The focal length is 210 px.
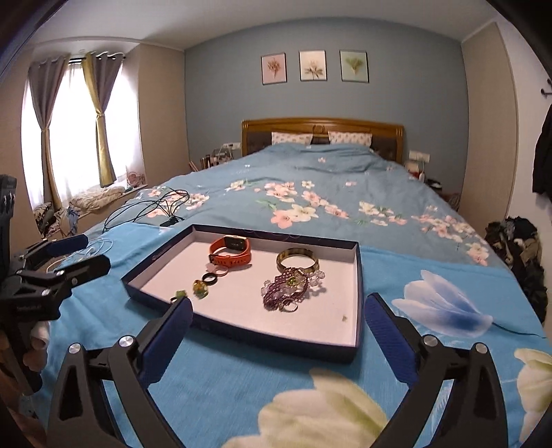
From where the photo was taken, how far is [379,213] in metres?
0.742

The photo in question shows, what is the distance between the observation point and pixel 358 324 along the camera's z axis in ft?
0.612

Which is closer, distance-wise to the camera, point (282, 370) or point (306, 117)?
point (282, 370)

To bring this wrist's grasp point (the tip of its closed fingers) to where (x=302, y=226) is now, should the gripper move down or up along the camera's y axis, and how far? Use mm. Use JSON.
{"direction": "up", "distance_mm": 69}

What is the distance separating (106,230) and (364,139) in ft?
6.907

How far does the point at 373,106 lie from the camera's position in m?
1.729

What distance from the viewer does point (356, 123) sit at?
1824 millimetres

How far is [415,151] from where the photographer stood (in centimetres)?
178.6

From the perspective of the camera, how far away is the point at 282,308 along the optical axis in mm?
236

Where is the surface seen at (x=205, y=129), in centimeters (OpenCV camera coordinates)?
(-96.1, -147.8, 247.0)

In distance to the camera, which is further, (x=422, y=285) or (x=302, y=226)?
(x=302, y=226)

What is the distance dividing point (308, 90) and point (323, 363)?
2440mm

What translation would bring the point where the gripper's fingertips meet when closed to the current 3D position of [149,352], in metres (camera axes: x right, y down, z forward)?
(-0.049, 0.007, -0.068)

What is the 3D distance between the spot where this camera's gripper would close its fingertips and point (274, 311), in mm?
114

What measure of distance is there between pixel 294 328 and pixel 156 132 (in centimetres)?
279.0

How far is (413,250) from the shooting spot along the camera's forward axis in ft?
1.541

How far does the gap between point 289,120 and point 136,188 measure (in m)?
1.928

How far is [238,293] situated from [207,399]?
0.468 ft

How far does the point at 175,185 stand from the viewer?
1.165 meters

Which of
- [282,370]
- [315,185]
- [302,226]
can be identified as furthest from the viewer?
[315,185]

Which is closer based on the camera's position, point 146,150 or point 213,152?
point 146,150

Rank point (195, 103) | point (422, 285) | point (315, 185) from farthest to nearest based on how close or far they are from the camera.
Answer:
1. point (195, 103)
2. point (315, 185)
3. point (422, 285)

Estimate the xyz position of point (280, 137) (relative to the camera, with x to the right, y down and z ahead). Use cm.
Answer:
(3.7, -105.9, 203.9)

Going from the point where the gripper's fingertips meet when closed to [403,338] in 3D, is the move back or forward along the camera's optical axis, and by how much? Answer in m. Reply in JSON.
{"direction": "back", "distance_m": 0.062}

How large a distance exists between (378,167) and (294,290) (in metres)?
1.646

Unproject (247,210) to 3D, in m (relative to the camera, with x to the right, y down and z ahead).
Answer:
(-0.089, -0.084, 0.621)

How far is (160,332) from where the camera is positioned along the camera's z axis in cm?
7.3
